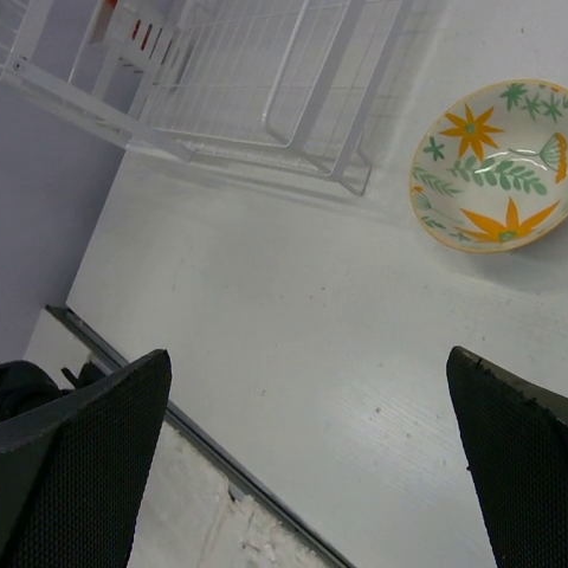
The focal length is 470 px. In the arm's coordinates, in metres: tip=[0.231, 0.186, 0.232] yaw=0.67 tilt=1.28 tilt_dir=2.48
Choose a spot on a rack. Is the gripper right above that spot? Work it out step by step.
Rack: at (284, 64)
Where the gripper would land: (510, 398)
Offset right in the image: about -0.083 m
Offset up in the image: about 0.221 m
Image right, in the arm's axes = (cos(yaw), sin(yaw)) = (cos(0.67), sin(0.67)) = (0.784, 0.621)
Image up, in the arm's axes = (-sin(yaw), cos(yaw)) = (-0.621, 0.784)
Move = offset right * image right + offset up * image up = -0.083 * (0.784, 0.621) + 0.221 * (-0.621, 0.784) = (-0.202, 0.122) m
Goal = tip + move = (0.231, 0.186) + (-0.202, 0.122) = (0.029, 0.308) m
Distance to move = sqrt((-0.202)^2 + 0.122^2) = 0.236 m
Lined up (within 0.02 m)? 0.236 >= 0.02, so no
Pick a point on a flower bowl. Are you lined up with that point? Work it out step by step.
Flower bowl: at (505, 165)
Where the gripper would land: (510, 398)
Offset right in the image: about 0.022 m
Offset up in the image: about 0.166 m
Image right, in the arm's axes = (cos(yaw), sin(yaw)) = (cos(0.67), sin(0.67)) = (0.784, 0.621)
Image up, in the arm's axes = (-sin(yaw), cos(yaw)) = (-0.621, 0.784)
Move = offset right * image right + offset up * image up = 0.022 * (0.784, 0.621) + 0.166 * (-0.621, 0.784) = (-0.086, 0.144) m
Goal = tip + move = (0.231, 0.186) + (-0.086, 0.144) = (0.145, 0.330) m
Distance to move = sqrt((-0.086)^2 + 0.144^2) = 0.168 m
Lined up (within 0.02 m)? 0.168 >= 0.02, so no
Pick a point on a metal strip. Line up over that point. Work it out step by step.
Metal strip: at (245, 484)
Where the gripper would land: (510, 398)
Offset right in the image: about -0.243 m
Offset up in the image: about -0.065 m
Image right, in the arm's axes = (cos(yaw), sin(yaw)) = (cos(0.67), sin(0.67)) = (0.784, 0.621)
Image up, in the arm's axes = (-sin(yaw), cos(yaw)) = (-0.621, 0.784)
Move = offset right * image right + offset up * image up = -0.243 * (0.784, 0.621) + (-0.065) * (-0.621, 0.784) = (-0.150, -0.202) m
Goal = tip + move = (0.231, 0.186) + (-0.150, -0.202) = (0.081, -0.016) m
Distance to move = sqrt((-0.150)^2 + (-0.202)^2) = 0.252 m
Lined up already (within 0.02 m)? 0.252 >= 0.02, so no
